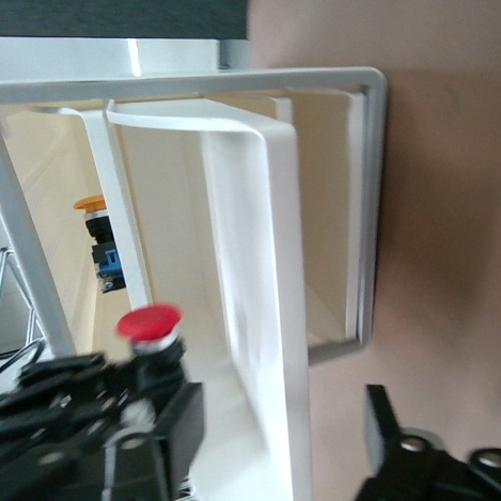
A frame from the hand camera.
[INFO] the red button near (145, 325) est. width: 4.0 centimeters
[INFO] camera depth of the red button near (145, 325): 26.1 centimeters
